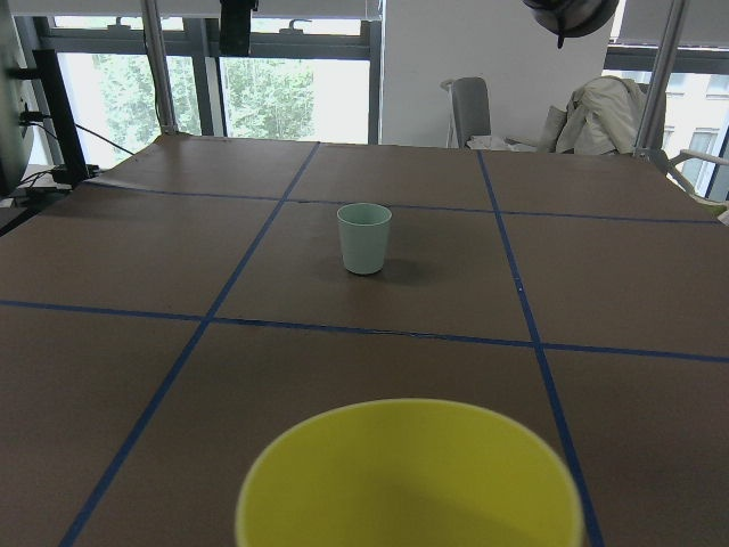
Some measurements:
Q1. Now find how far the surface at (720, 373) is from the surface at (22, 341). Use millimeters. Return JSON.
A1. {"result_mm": 790}

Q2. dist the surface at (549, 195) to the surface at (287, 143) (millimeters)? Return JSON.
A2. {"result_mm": 647}

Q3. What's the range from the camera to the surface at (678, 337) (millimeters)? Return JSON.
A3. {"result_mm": 646}

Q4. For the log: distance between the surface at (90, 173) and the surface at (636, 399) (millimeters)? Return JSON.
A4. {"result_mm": 1181}

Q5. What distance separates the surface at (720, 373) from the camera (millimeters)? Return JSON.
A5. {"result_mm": 588}

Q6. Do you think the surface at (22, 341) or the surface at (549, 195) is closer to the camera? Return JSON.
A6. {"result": "surface at (22, 341)"}

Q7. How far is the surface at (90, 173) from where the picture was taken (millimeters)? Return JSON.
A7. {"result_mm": 1209}

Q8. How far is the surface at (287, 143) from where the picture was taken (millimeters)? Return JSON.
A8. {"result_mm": 1326}

